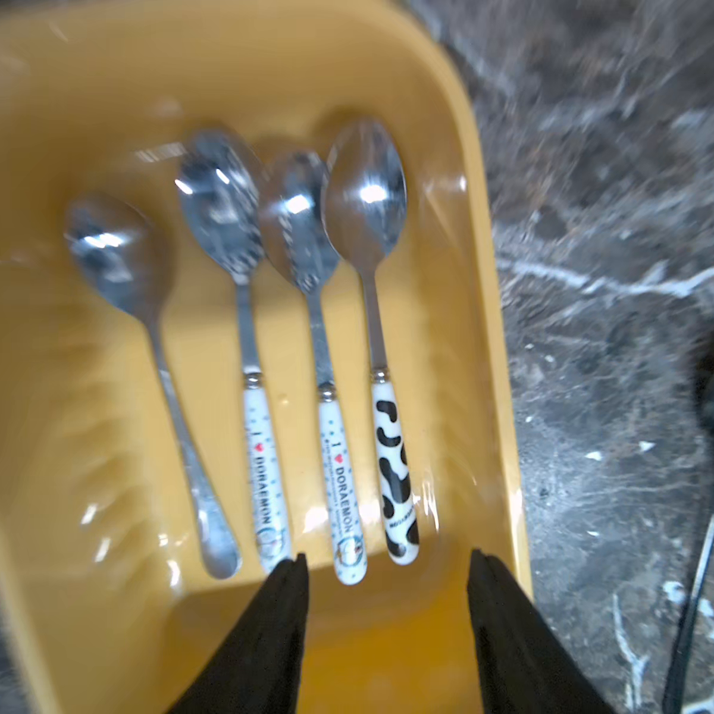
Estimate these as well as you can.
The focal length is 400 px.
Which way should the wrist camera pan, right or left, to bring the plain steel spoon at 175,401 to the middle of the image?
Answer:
Left
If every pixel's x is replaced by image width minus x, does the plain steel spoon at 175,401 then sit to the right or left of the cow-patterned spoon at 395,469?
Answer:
Right
